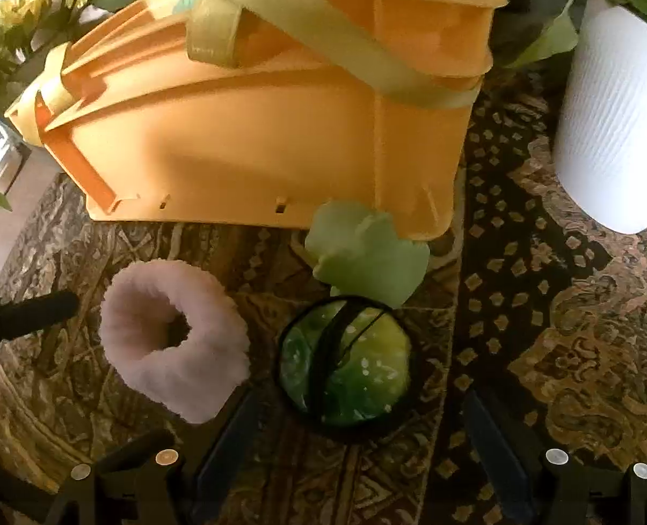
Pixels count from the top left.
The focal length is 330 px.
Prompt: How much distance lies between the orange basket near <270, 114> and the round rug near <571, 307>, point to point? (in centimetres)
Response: Approx. 19.7 centimeters.

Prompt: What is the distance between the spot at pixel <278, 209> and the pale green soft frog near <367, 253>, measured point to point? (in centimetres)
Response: Approx. 7.8 centimeters.

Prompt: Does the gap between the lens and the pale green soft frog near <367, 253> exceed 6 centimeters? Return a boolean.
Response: True

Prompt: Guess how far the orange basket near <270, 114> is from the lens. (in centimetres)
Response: Approx. 14.0 centimeters.

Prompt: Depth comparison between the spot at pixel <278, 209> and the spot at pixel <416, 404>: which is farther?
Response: The spot at pixel <278, 209>.

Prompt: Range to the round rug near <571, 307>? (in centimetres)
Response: Approx. 15.7 centimeters.

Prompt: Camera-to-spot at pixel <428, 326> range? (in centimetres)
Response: Approx. 16.7 centimeters.

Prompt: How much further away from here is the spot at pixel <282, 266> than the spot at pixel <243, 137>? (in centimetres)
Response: Approx. 4.0 centimeters.

